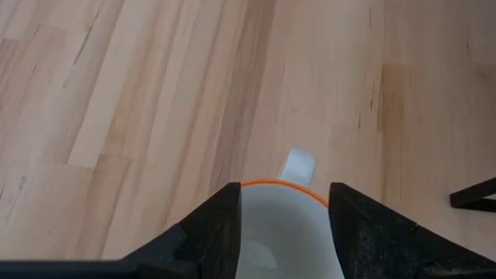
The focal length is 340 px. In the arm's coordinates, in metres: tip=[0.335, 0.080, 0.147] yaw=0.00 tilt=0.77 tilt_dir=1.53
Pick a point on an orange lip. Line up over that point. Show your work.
Orange lip: pixel (277, 182)
Where the gripper would land: (266, 254)
Error right in the picture ~ -0.001 m
Error up in the picture ~ 0.022 m
Picture right, in the arm's axes = (cos(yaw), sin(yaw)) = (cos(0.00), sin(0.00)) = (1.000, 0.000)
Picture up, in the arm's axes = (-sin(yaw), cos(yaw)) = (0.000, 1.000)
Move = error right * picture right + error up * picture up = -0.001 * (1.000, 0.000) + 0.022 * (0.000, 1.000) = (-0.001, 0.022) m
Goal = tip + move = (0.335, 0.080) + (-0.001, 0.022) = (0.334, 0.102) m
Distance to move = sqrt((-0.001)**2 + 0.022**2) = 0.022 m
Lined up before moving (within 0.02 m)? 0.022 >= 0.02, so no
